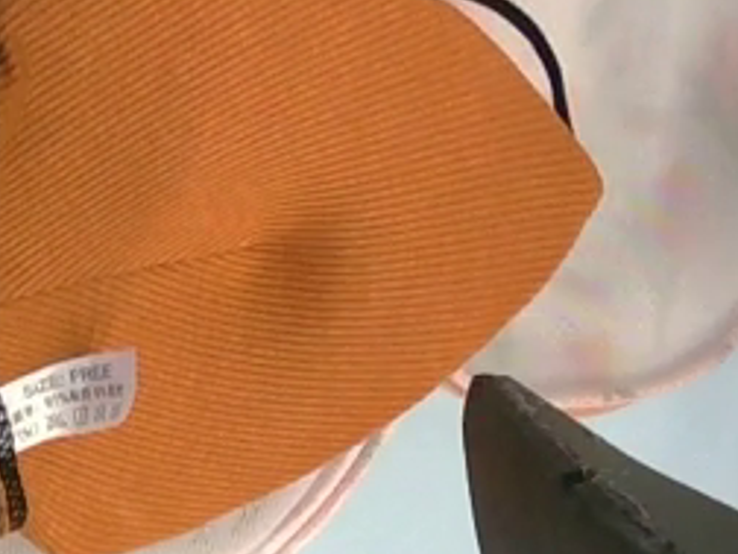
If the camera were pointing due north, would the white tag @ (65, 400) be west or east of the bra @ (206, 203)? West.
If someone pokes the right side of the bra @ (206, 203) from the camera's perspective, does it slide farther or closer with respect to the white tag @ (65, 400)? Closer.
